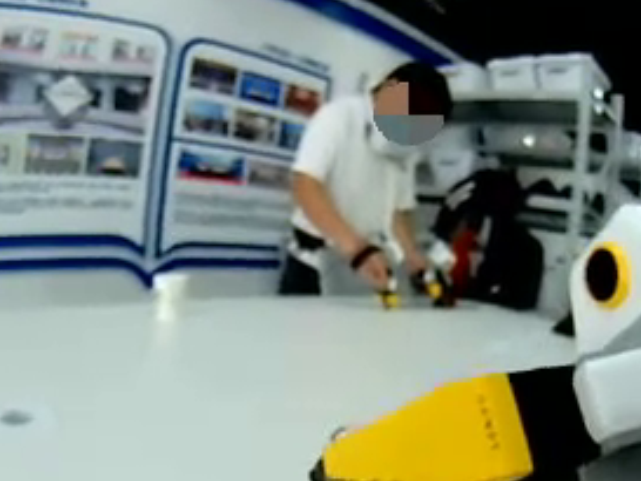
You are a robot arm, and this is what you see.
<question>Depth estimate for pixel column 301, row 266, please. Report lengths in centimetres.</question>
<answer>It's roughly 163 cm from the lens.</answer>
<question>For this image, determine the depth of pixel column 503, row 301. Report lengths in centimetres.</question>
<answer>About 237 cm.</answer>
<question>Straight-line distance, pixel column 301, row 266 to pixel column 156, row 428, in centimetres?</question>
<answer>I'd say 119 cm.</answer>
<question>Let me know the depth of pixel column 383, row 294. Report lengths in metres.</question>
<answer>Maybe 1.40 m.</answer>
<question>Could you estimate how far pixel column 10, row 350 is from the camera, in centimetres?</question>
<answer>64 cm, roughly.</answer>
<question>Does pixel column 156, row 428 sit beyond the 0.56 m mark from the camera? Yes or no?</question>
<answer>No.</answer>
